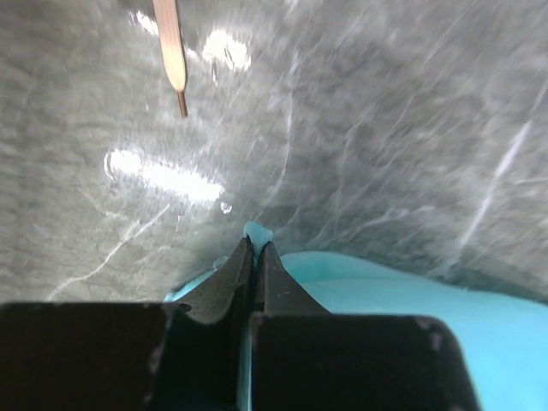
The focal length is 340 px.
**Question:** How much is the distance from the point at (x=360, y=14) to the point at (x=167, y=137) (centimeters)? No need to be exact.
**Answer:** Around 12 cm.

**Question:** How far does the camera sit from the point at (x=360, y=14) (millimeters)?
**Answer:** Looks like 161 mm.

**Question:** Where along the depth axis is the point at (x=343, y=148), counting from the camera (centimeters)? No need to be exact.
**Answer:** Roughly 19 cm from the viewpoint.

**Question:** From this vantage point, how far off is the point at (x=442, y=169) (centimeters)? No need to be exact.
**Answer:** Somewhere near 19 cm.

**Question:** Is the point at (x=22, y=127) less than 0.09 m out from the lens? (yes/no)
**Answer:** No

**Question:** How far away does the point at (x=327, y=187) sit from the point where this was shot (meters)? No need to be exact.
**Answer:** Estimated at 0.19 m.

